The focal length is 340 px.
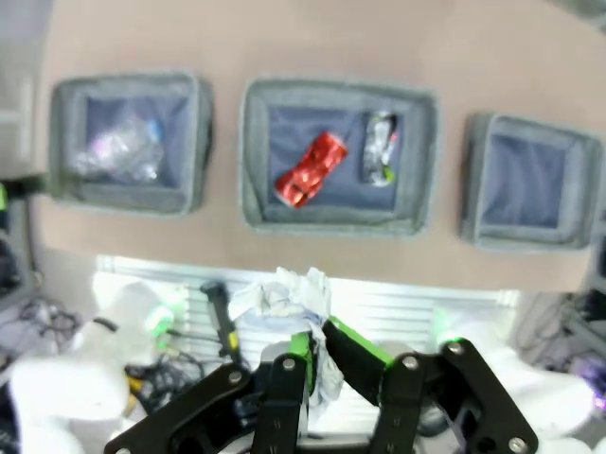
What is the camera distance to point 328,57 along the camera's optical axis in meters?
0.509

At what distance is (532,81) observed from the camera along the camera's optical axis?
503mm

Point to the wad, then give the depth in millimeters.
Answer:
[283, 303], 142 millimeters

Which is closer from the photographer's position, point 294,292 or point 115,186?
point 294,292

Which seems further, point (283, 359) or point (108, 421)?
point (108, 421)

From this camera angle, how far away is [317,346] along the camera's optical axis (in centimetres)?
12.8

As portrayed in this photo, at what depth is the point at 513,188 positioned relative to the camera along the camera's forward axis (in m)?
0.550

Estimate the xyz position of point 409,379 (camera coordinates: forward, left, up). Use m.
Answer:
(0.091, -0.031, -0.042)

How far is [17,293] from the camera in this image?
1.326 m

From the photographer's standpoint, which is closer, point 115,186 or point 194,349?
point 115,186

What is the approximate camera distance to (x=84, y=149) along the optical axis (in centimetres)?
49.9

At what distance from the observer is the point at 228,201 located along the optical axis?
1.877 feet

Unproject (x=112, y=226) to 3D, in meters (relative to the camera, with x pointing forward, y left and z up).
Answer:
(0.585, 0.356, 0.016)

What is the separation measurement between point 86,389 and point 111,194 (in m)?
0.342

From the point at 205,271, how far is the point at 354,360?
2.175ft

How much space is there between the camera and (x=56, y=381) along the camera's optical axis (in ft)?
1.301

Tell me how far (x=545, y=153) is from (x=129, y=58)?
78.9cm

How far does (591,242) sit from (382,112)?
0.480 m
